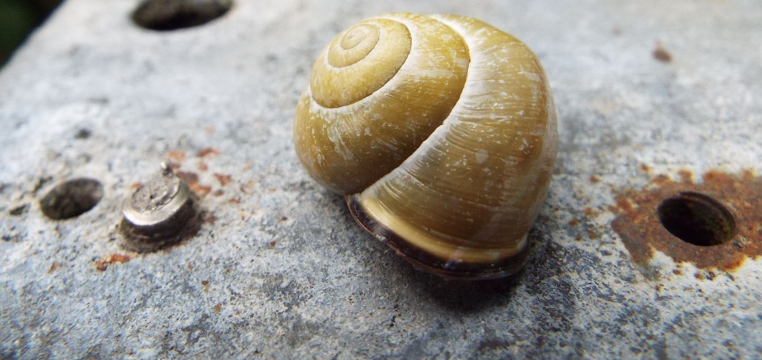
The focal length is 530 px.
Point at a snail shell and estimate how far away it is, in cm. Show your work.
Location: (433, 138)
Opposite edges: (344, 31), (527, 253)
Size in the image = sqrt((527 - 344)**2 + (253 - 31)**2) = 288 px
Physical size ~ 1.9 cm
Distance from the camera = focal length * physical size / size in the image = 530 * 1.9 / 288 = 3.5 cm
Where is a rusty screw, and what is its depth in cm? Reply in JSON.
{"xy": [157, 211], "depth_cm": 4.2}
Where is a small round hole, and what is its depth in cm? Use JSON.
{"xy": [697, 219], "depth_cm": 4.3}
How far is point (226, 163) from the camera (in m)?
0.048
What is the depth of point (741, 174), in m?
0.043
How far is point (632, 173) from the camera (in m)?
0.044
